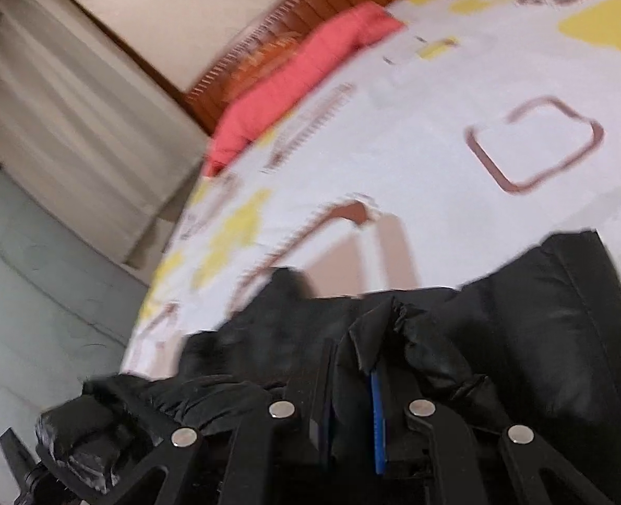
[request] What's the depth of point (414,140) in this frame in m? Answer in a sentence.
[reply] It's roughly 0.329 meters from the lens.
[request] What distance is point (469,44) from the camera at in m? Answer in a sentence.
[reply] I'd say 0.405 meters.
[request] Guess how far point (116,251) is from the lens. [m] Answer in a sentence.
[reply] I'd estimate 2.268 meters.
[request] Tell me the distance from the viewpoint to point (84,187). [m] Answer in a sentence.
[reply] I'd say 1.872 meters.
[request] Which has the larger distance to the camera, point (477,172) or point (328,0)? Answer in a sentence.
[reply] Point (328,0) is the more distant one.
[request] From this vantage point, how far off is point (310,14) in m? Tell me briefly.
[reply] 1.229 meters, roughly.
